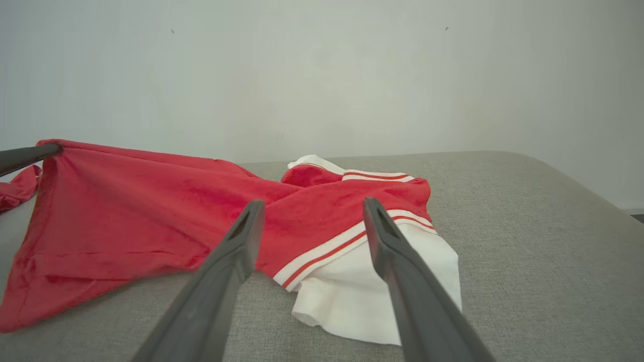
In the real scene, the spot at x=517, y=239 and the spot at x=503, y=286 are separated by 70 mm, point to point.
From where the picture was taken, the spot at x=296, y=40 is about 516 mm away.
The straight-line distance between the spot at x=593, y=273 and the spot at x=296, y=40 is 583 mm.
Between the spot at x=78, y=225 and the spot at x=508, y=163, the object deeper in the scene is the spot at x=508, y=163.
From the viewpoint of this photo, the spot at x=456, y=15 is 480 mm away.
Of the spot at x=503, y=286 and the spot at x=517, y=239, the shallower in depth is the spot at x=503, y=286.
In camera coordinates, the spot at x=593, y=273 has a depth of 205 mm.
